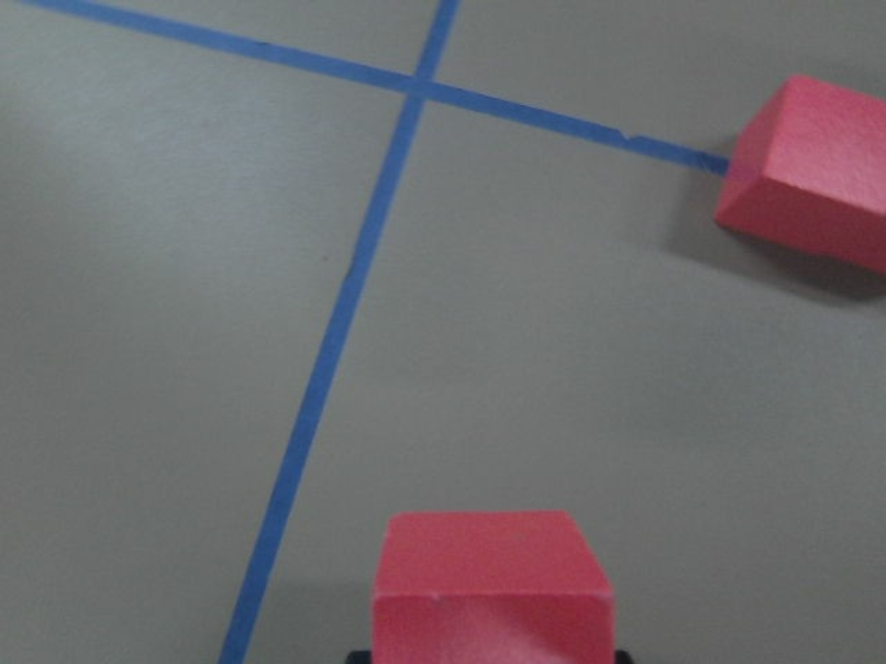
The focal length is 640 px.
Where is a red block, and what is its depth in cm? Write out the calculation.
Position in the image: (475, 587)
Endpoints: (375, 587), (609, 587)
Apparent size = 609 - 375 = 234 px
True size ≈ 4.8 cm
Distance = focal length * true size / apparent size = 640 * 4.8 / 234 = 13.1 cm
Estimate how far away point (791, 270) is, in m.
0.29
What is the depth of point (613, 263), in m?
0.29
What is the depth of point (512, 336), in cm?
28.5
